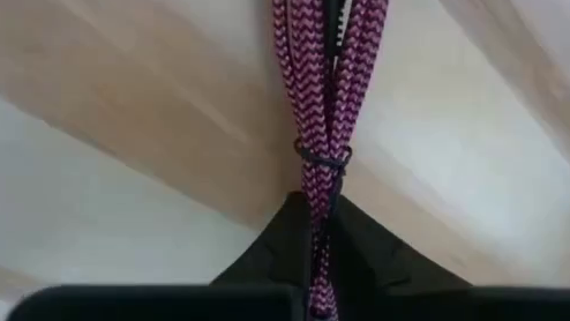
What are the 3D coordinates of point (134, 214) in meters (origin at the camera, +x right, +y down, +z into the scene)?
(-0.042, 0.015, 0.104)

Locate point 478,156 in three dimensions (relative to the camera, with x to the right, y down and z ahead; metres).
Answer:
(0.068, -0.001, 0.131)

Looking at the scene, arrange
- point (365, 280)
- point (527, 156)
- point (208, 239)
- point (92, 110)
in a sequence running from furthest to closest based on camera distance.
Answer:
point (527, 156)
point (208, 239)
point (92, 110)
point (365, 280)

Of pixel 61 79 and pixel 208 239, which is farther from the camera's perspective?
pixel 208 239

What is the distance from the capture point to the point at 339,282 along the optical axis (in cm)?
8.5

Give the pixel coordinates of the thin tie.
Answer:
(317, 152)

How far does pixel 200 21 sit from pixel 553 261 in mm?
182

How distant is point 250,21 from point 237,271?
59mm

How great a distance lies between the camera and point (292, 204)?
0.314 feet

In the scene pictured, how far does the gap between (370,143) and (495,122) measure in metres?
0.047

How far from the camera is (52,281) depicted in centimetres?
10.7

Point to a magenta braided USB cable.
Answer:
(320,74)

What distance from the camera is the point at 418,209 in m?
0.134

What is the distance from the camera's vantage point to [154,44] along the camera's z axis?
0.087 m

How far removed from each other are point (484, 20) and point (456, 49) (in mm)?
11

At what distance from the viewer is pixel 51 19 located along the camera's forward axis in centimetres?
7.9

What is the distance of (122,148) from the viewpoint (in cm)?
9.6

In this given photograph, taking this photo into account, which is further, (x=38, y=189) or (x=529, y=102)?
(x=529, y=102)

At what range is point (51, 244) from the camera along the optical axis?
0.102m
